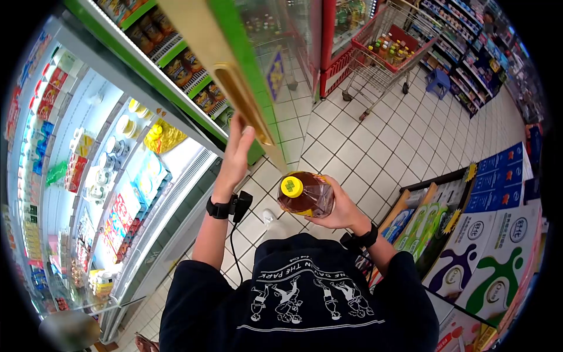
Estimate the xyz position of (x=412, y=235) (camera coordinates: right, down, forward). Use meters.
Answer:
(0.719, 0.324, 0.736)

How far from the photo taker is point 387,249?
35.4cm

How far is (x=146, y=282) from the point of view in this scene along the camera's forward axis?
101.3 cm

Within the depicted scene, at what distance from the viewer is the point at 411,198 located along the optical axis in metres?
1.122

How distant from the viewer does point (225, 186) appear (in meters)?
0.317

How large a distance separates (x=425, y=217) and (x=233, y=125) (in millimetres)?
1020

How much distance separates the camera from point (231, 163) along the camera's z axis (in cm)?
30.6

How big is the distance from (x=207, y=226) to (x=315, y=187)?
0.730ft

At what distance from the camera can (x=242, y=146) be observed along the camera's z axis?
29.7cm

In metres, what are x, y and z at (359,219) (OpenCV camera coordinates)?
(0.183, 0.099, 0.370)

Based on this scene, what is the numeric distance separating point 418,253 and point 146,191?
1517 mm

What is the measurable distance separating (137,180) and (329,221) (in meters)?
1.124

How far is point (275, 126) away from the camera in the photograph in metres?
1.531

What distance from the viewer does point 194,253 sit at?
348mm

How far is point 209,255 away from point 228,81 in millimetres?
332

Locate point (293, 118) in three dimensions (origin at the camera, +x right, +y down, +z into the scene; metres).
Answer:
(0.135, -0.515, 1.584)

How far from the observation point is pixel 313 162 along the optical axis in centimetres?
151.0
